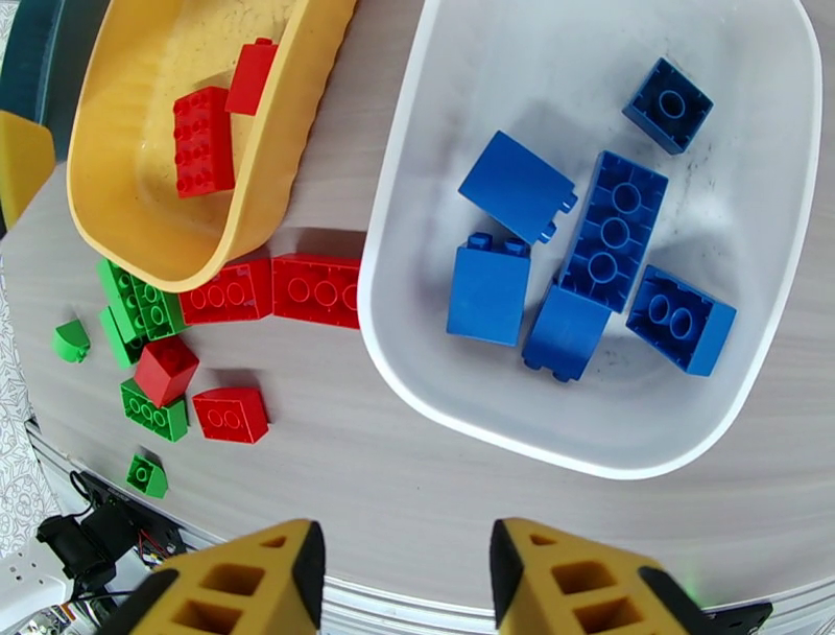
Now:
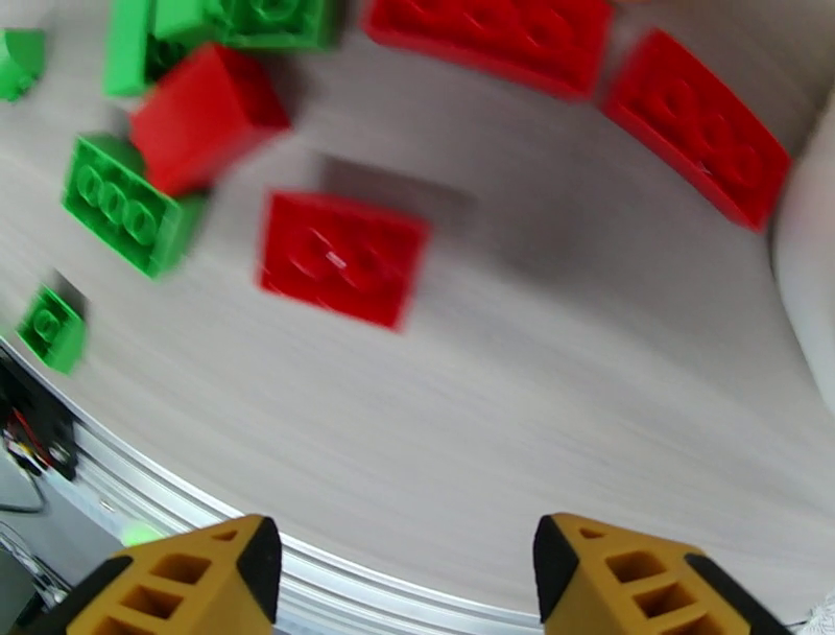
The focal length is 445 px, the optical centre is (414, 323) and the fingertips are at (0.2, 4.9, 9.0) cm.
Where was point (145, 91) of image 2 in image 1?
[132, 366]
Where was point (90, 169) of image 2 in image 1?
[132, 399]
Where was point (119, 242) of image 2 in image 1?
[155, 429]
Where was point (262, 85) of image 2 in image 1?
[179, 347]
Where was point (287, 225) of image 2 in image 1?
[203, 410]
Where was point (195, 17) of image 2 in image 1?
[134, 332]
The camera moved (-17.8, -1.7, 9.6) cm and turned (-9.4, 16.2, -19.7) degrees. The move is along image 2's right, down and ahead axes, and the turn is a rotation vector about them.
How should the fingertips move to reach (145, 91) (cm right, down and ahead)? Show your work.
Match in image 1: (132, 366)
Lens distortion: too large to triangulate
Depth ≈ 10.8 cm
Right of the camera ≈ -8.9 cm
Down from the camera ≈ -7.7 cm
Offset = (right, down, depth) - fingertips = (-8.9, -7.7, 10.8) - (0.2, 4.9, 9.0) = (-9.1, -12.6, 1.8) cm
Between the fingers? no
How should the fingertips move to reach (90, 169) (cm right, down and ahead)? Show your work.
Match in image 1: (132, 399)
Lens distortion: too large to triangulate
Depth ≈ 12.5 cm
Right of the camera ≈ -12.6 cm
Down from the camera ≈ -5.9 cm
Offset = (right, down, depth) - fingertips = (-12.6, -5.9, 12.5) - (0.2, 4.9, 9.0) = (-12.8, -10.8, 3.5) cm
Between the fingers? no
